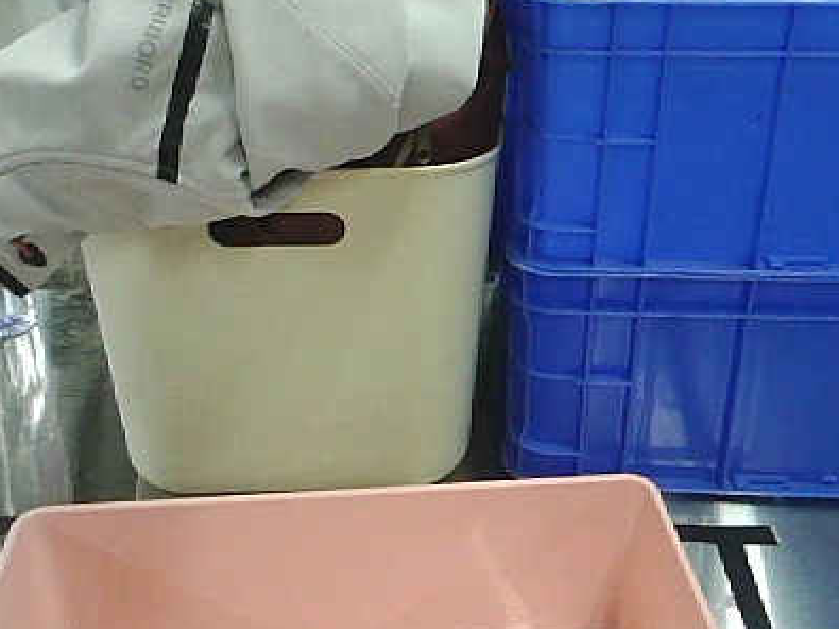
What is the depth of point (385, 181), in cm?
58.1
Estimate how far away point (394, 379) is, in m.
0.642
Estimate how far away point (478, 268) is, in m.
0.628
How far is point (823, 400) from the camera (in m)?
0.659
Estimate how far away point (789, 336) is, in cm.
64.0
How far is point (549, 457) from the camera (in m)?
0.680
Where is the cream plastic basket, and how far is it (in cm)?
(328, 334), 62.6 cm
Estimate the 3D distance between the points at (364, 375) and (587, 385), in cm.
14.0
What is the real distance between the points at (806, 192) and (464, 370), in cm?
23.0
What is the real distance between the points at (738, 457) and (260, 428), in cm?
30.7
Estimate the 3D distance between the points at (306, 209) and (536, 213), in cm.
13.4
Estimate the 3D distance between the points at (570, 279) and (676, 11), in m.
0.163
